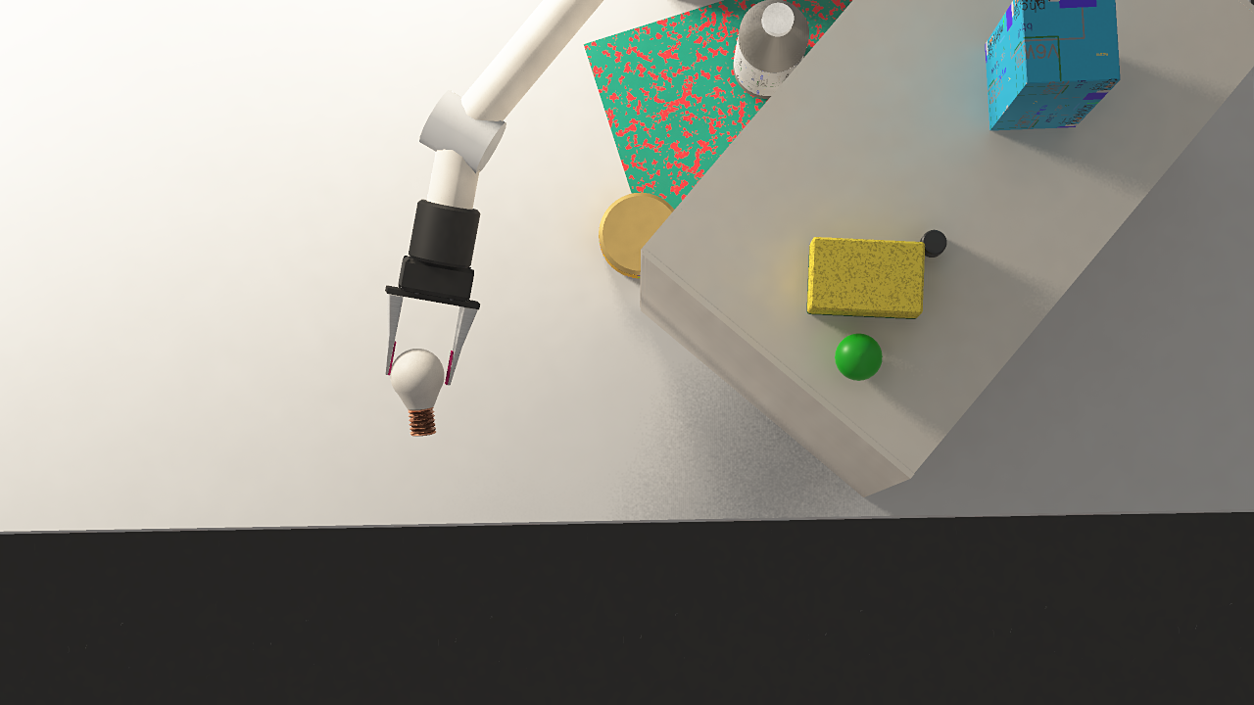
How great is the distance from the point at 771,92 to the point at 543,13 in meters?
0.312

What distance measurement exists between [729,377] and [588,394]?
6.20 inches

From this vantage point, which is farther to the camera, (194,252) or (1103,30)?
(194,252)

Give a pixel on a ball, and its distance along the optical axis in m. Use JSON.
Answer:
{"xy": [858, 356], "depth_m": 2.069}

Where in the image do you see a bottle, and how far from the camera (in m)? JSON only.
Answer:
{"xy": [769, 46], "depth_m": 2.389}

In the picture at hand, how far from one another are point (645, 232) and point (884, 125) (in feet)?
1.465

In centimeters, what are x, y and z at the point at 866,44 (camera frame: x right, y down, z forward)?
(20.6, -26.5, 213.4)

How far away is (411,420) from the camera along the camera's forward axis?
2.387 meters

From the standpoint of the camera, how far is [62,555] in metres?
3.358

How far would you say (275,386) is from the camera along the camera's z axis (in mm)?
2543

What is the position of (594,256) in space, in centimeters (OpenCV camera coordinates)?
(-3.4, -9.9, 255.4)

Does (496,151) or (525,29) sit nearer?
(525,29)

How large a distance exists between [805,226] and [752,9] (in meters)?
0.374

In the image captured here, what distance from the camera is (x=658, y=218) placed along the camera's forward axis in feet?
8.269

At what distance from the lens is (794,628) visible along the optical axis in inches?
131.71

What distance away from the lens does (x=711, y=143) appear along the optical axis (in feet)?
8.409

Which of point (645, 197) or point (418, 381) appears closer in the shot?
point (418, 381)

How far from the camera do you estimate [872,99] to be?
6.987 feet

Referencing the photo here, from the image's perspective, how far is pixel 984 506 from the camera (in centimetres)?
252.9
